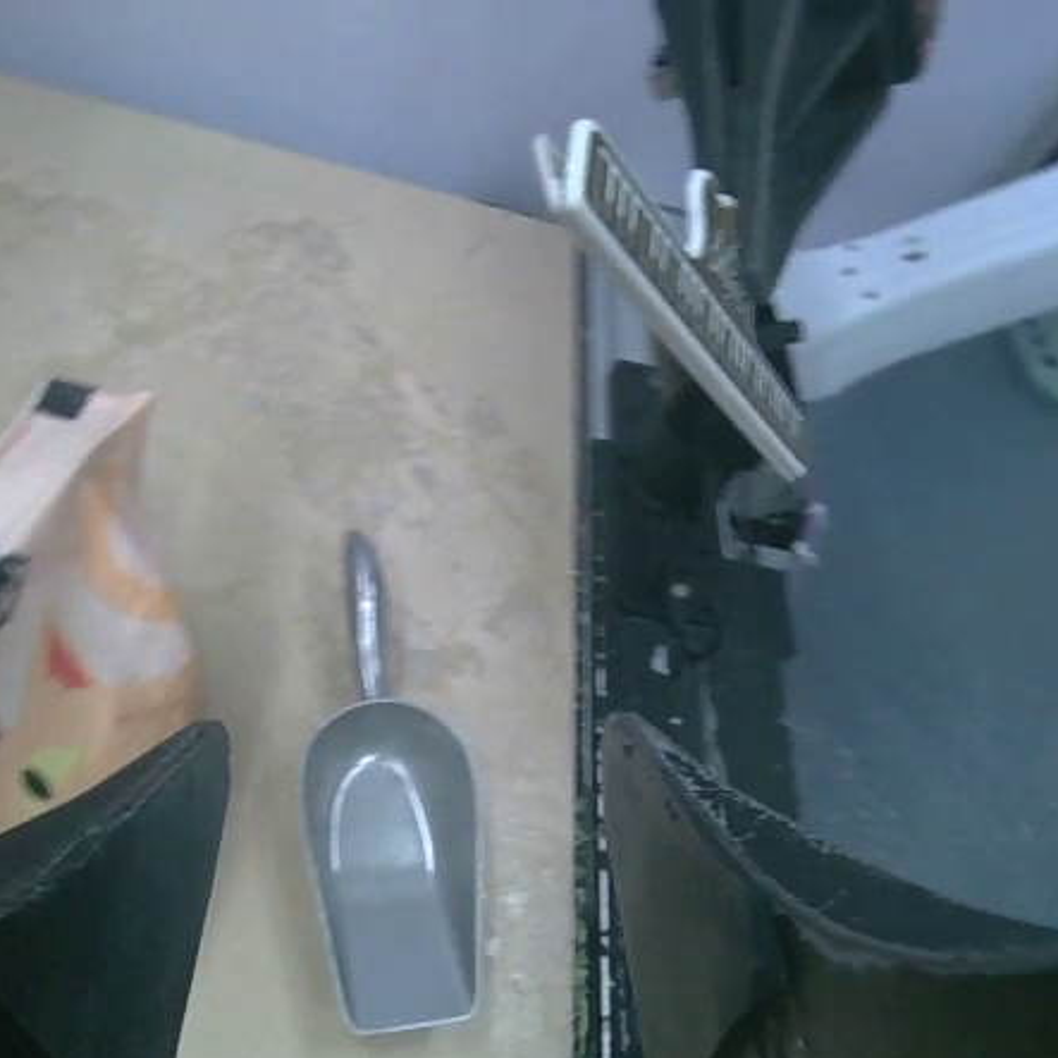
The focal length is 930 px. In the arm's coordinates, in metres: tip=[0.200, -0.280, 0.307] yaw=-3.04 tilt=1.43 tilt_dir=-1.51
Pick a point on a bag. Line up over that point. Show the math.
Bag: pixel (25, 667)
Going straight down, the gripper lands at: (275, 1025)
Offset right in the picture ~ -0.101 m
Offset up in the picture ~ 0.087 m
Picture right, in the arm's axes = (cos(yaw), sin(yaw)) = (cos(-3.04), sin(-3.04)) = (-0.995, -0.101)
Picture up, in the arm's axes = (-sin(yaw), cos(yaw)) = (0.101, -0.995)
Move = offset right * picture right + offset up * picture up = -0.101 * (-0.995, -0.101) + 0.087 * (0.101, -0.995) = (0.109, -0.076) m
New position = tip + move = (0.200, -0.280) + (0.109, -0.076) = (0.309, -0.356) m
Distance to move = sqrt(0.109**2 + (-0.076)**2) = 0.133 m
Lined up already (within 0.02 m)? 0.133 >= 0.02, so no
